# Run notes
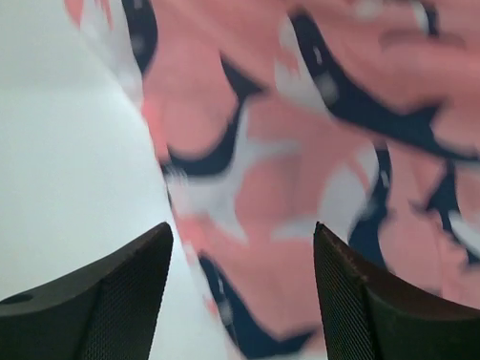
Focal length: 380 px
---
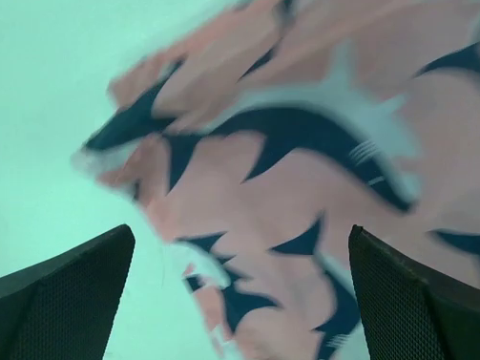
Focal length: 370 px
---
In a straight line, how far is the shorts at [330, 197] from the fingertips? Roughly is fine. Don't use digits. nine centimetres
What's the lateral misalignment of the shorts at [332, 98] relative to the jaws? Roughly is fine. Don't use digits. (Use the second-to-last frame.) right by five centimetres
